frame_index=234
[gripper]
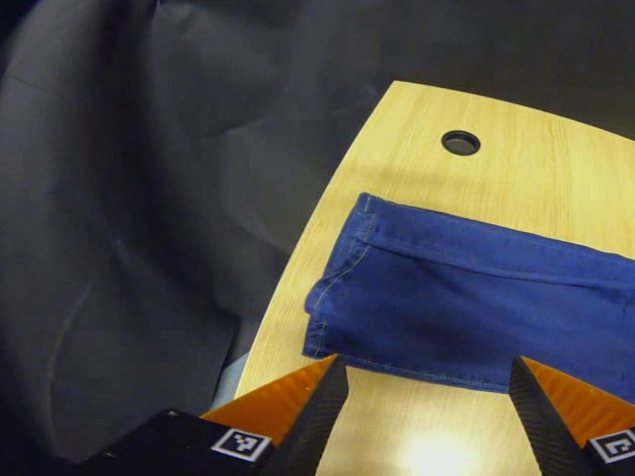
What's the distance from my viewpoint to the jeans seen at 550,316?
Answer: 0.199 metres
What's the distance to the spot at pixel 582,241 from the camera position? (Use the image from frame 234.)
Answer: 0.226 metres
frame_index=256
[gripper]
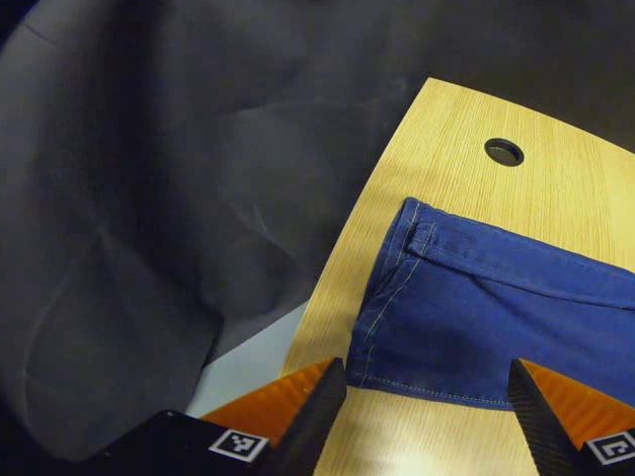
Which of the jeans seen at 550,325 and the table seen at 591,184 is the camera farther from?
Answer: the table
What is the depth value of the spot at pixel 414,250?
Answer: 0.229 metres
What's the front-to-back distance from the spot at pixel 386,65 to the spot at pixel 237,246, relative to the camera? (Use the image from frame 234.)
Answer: 0.314 metres
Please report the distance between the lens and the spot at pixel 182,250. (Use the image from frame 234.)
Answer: 0.629 metres
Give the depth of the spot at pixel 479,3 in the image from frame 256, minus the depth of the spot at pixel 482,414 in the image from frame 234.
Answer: 0.082 metres
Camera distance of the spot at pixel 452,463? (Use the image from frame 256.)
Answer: 0.148 metres
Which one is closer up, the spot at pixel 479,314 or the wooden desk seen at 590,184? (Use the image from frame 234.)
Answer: the spot at pixel 479,314
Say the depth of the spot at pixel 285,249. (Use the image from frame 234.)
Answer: 0.794 metres
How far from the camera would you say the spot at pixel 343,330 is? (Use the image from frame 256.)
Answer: 0.209 metres
